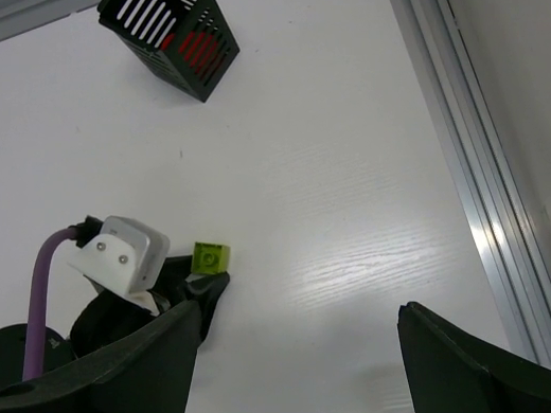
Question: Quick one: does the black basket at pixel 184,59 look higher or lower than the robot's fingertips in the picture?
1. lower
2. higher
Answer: 2

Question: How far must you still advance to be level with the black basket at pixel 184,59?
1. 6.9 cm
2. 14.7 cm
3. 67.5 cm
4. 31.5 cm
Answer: 4

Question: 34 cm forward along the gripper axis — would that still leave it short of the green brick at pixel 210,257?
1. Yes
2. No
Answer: 2

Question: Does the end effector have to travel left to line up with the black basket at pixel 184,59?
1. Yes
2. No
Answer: 1

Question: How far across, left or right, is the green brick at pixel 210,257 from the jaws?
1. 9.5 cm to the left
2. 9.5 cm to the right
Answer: 1

